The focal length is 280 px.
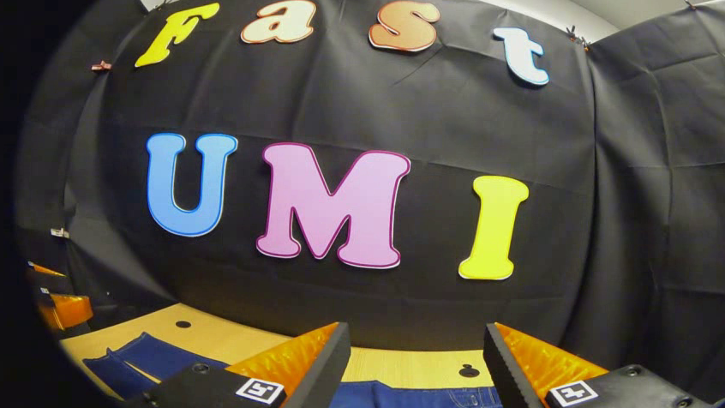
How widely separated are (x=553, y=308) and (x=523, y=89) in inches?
30.39

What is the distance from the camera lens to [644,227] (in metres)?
0.47

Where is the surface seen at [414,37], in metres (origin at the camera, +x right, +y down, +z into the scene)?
(0.118, -0.524, 0.619)

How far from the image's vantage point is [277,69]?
0.61 metres

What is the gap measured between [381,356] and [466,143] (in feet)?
2.22

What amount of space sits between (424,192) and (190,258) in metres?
0.66

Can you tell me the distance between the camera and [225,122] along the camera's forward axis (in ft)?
2.01

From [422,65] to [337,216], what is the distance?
48.3 centimetres

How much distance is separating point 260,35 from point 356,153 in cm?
51.5

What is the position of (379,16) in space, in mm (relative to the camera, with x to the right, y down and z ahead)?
(14, -608, 617)

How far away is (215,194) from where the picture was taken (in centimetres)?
62.6

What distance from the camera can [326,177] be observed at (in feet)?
2.01

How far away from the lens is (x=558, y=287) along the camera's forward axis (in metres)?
0.64

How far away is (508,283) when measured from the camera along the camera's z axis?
63.5 centimetres

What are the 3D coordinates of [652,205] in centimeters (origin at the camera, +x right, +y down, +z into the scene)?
(81.0, 0.6, 44.6)

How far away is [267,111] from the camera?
2.029 ft

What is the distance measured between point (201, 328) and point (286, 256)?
0.36m

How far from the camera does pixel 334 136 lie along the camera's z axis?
0.61 metres
